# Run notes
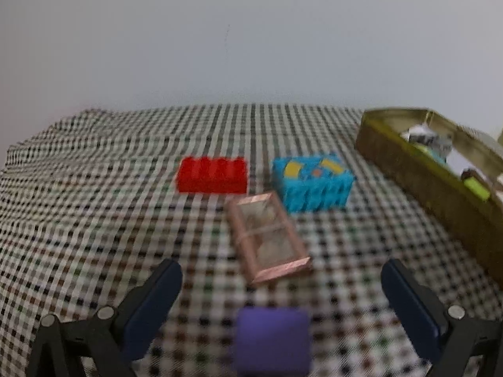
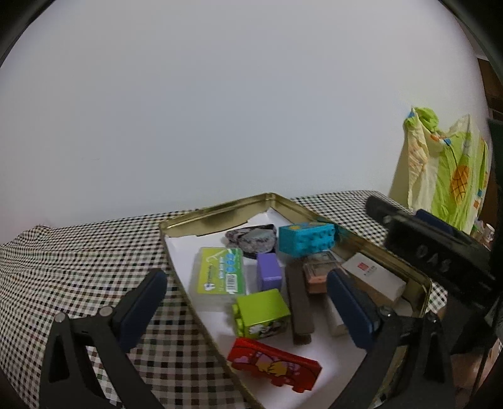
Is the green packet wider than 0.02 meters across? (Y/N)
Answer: Y
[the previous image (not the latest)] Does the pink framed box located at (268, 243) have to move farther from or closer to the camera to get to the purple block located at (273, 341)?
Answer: closer
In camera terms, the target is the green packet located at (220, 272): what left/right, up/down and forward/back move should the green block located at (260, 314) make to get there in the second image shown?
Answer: left 0.036 meters, then up 0.019 meters, then forward 0.050 meters
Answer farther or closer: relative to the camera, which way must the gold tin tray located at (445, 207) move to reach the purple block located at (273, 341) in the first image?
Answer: closer
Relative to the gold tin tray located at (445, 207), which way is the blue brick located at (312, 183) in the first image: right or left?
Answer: left
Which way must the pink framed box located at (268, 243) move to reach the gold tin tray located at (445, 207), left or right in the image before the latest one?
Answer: right
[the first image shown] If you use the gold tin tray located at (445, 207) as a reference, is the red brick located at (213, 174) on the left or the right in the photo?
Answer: left
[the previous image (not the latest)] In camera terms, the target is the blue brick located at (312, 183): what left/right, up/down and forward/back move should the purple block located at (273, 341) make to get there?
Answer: right 0.028 meters, then up 0.080 meters, then forward 0.085 meters
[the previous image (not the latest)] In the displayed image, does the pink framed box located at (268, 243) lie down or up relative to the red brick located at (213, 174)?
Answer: down
